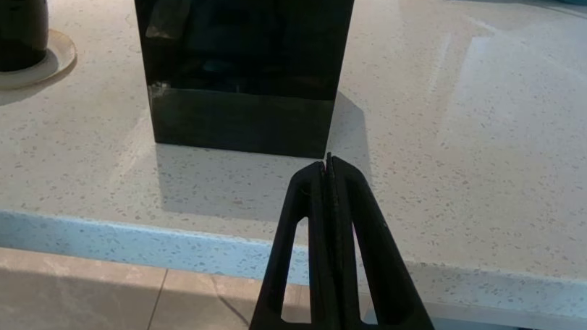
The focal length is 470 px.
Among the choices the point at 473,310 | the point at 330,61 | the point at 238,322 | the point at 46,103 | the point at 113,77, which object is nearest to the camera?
the point at 330,61

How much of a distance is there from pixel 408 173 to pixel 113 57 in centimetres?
29.4

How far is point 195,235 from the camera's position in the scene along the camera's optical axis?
0.294 m

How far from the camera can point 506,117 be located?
0.434m

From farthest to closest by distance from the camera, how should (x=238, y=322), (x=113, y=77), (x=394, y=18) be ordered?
(x=238, y=322)
(x=394, y=18)
(x=113, y=77)

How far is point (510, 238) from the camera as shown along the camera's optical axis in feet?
1.043

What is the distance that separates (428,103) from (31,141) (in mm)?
337

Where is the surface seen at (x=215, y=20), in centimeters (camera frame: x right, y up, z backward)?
(-4.5, 8.4, -27.7)

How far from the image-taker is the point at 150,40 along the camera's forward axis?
0.289 metres

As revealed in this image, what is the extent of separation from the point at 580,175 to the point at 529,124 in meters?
0.070

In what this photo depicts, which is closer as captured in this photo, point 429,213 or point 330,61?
point 330,61

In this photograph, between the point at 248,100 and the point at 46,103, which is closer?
the point at 248,100

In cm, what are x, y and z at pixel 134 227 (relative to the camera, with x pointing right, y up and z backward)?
(-10.2, -4.0, -29.5)

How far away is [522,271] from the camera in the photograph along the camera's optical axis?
297 millimetres

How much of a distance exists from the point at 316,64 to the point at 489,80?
0.892ft

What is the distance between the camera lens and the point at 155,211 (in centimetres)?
30.5

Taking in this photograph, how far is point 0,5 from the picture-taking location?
14.61 inches

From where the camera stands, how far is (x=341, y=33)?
27.6cm

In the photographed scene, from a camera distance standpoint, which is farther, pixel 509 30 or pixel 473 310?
pixel 509 30

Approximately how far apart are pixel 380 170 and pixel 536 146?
0.152 metres

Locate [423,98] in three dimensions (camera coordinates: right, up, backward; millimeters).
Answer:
(123, 62, -445)

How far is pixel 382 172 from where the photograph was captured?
358mm

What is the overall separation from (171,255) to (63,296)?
3.492ft
